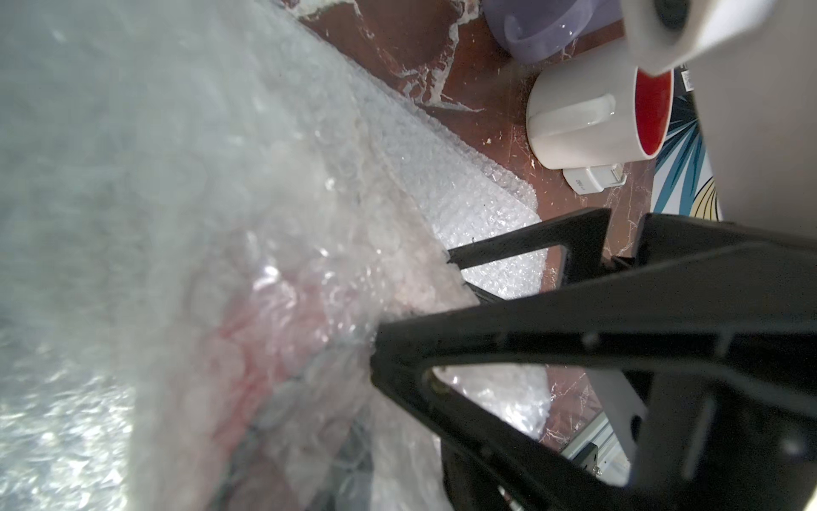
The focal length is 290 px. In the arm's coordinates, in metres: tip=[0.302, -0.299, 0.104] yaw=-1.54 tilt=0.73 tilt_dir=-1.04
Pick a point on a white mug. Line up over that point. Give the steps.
White mug: at (588, 120)
Where the gripper would land: (320, 338)
Error right in the picture ~ 0.167 m
Error up in the picture ~ 0.118 m
Picture right, in the arm's axes = (cos(yaw), sin(yaw)) = (cos(-1.54), sin(-1.54)) = (0.031, -1.000)
Picture up, in the arm's axes = (-sin(yaw), cos(yaw)) = (1.000, 0.031)
Move = error right * picture right + error up * picture up = 0.167 * (0.031, -1.000) + 0.118 * (1.000, 0.031) = (0.123, -0.163) m
New position = tip + move = (0.302, -0.299) + (0.123, -0.163) = (0.425, -0.462) m
Length of the move = sqrt(0.123**2 + (-0.163)**2) = 0.204 m
Lined up already (within 0.02 m)? 0.204 >= 0.02, so no
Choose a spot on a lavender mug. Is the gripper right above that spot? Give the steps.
Lavender mug: at (543, 26)
Where the gripper would land: (320, 338)
Error right in the picture ~ 0.120 m
Error up in the picture ~ 0.161 m
Picture right, in the arm's axes = (cos(yaw), sin(yaw)) = (cos(-1.54), sin(-1.54)) = (0.031, -1.000)
Picture up, in the arm's axes = (-sin(yaw), cos(yaw)) = (1.000, 0.031)
Move = error right * picture right + error up * picture up = 0.120 * (0.031, -1.000) + 0.161 * (1.000, 0.031) = (0.165, -0.115) m
New position = tip + move = (0.302, -0.299) + (0.165, -0.115) = (0.467, -0.414) m
Length of the move = sqrt(0.165**2 + (-0.115)**2) = 0.201 m
Lined up (within 0.02 m)? 0.201 >= 0.02, so no
